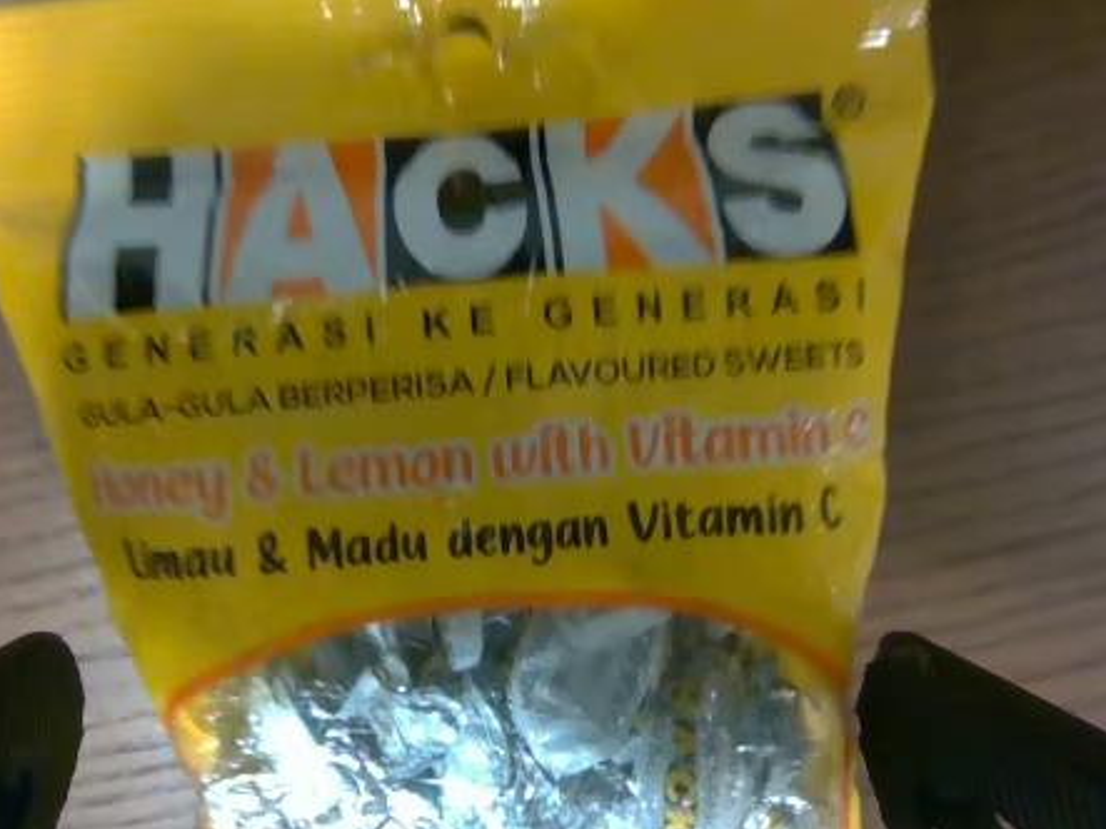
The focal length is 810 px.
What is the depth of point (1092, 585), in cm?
11.8
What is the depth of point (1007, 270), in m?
0.109
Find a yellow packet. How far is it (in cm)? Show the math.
Pixel: (440, 220)
Endpoints: (41, 405), (885, 405)
Size in pixels = 885 - 41 = 844 px
Physical size ≈ 9.4 cm
Depth = focal length * physical size / size in pixels = 810 * 9.4 / 844 = 9.0 cm
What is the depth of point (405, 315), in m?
0.087
